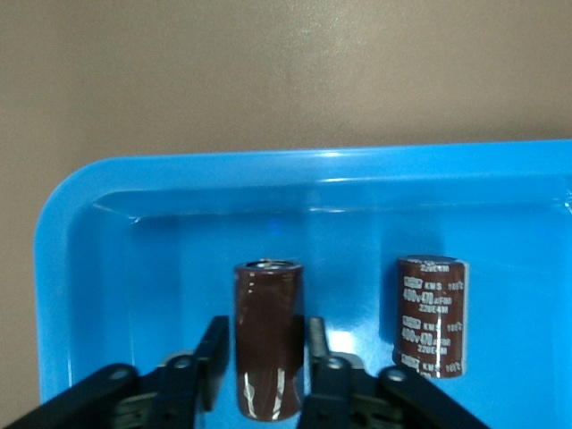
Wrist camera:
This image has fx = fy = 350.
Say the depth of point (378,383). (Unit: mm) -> ~111 mm.
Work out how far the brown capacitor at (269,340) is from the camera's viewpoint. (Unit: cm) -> ~13.5 cm.
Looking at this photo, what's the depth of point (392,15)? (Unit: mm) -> ~164 mm.
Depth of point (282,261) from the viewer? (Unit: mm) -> ~158 mm.
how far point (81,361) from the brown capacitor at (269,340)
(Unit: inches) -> ~3.1 in.
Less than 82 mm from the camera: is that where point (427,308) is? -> No.
